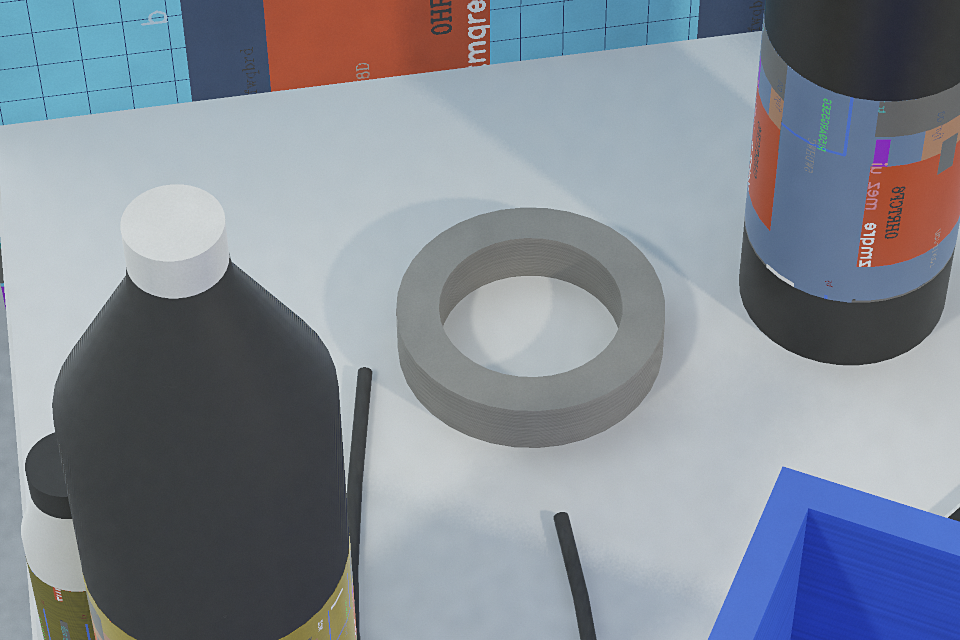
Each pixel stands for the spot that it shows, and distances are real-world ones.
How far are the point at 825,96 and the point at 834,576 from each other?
21.3cm

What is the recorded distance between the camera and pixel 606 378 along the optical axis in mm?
1138

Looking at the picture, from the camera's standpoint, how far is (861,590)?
0.934m

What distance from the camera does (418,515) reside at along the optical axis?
1.124 meters

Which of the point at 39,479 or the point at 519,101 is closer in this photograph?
the point at 39,479

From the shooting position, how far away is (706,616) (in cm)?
109.1

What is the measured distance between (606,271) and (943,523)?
29.9 centimetres

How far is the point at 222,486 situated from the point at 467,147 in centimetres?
44.6

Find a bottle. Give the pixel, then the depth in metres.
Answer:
[203, 446], 0.830 metres

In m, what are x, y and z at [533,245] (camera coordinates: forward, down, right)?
(1.192, -0.032, 0.023)

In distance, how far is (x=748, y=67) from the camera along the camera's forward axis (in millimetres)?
1289

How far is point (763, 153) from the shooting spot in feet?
3.668

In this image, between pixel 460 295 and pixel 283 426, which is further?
pixel 460 295

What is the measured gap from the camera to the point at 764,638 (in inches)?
35.64

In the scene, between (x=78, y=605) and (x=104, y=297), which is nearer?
(x=78, y=605)

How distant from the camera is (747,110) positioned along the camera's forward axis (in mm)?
1271

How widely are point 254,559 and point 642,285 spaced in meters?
0.349

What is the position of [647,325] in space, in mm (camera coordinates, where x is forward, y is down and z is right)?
(1156, 2, 69)
